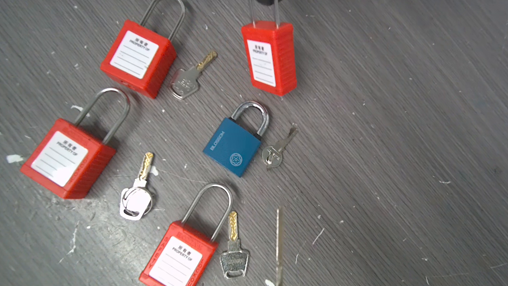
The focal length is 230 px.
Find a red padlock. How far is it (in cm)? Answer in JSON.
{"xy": [70, 157], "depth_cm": 17.3}
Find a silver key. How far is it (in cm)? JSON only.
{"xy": [137, 201], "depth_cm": 19.1}
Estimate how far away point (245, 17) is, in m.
0.222
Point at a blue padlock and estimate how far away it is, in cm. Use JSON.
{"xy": [233, 145], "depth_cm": 19.3}
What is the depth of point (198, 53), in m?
0.213
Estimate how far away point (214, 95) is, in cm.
21.1
